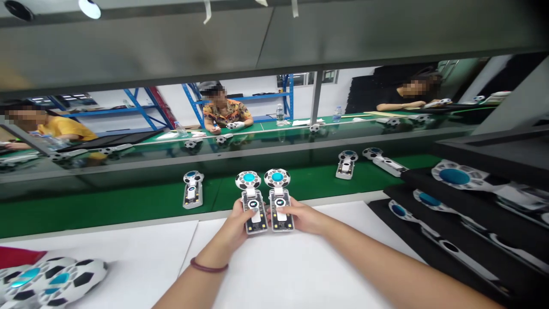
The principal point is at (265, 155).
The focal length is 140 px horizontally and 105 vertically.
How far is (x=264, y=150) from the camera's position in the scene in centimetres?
81.4

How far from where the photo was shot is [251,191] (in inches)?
12.69

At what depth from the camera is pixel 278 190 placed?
32.2 centimetres

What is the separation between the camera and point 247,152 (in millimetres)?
788

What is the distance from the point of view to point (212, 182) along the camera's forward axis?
50.2 centimetres

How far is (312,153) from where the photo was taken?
1151 millimetres

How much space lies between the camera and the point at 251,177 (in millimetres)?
329

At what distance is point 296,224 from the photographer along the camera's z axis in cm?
29.4

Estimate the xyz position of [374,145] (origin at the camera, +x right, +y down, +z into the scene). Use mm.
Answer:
(757, -89, 940)

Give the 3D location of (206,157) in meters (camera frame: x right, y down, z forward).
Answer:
(-0.303, 0.017, 0.691)

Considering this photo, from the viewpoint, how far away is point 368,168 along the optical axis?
0.536 metres
